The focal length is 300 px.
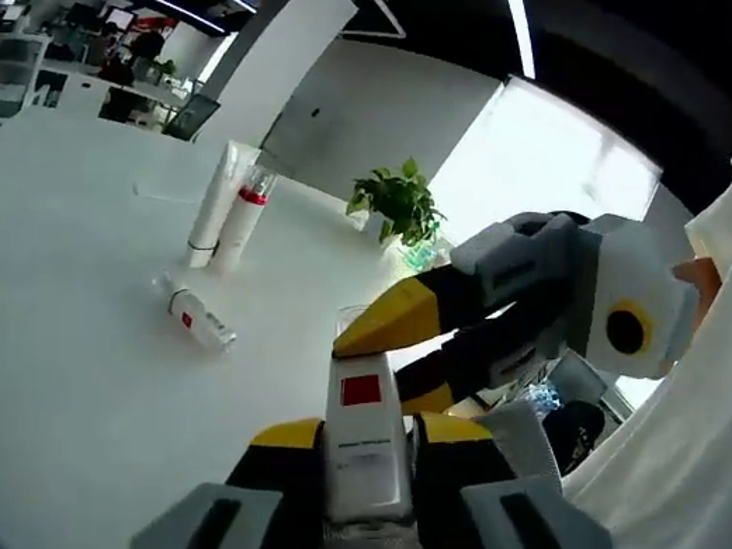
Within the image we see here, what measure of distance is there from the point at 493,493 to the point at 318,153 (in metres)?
3.33

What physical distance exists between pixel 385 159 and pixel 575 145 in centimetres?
182.2

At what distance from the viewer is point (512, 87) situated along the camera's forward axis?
2221 mm

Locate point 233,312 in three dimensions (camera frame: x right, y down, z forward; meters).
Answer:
(-0.169, 0.048, 0.352)

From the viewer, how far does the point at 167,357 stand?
23.2 cm

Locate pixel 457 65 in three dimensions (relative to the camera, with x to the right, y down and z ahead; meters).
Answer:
(0.936, -2.189, 2.421)

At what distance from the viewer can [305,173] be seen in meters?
3.09

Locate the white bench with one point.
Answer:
(72, 365)

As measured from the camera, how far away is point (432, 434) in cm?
8.4

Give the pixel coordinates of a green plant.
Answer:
(396, 204)

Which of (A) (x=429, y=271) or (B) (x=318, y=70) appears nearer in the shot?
(A) (x=429, y=271)

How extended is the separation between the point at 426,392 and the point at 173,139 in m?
1.12

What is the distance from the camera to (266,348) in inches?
13.21

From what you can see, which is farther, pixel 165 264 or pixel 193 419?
pixel 165 264

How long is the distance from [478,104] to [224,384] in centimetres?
297.4

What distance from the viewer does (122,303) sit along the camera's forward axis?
23.8cm

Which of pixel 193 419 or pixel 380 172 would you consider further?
pixel 380 172

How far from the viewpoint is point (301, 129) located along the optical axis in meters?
3.13

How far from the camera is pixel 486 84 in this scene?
7.563ft
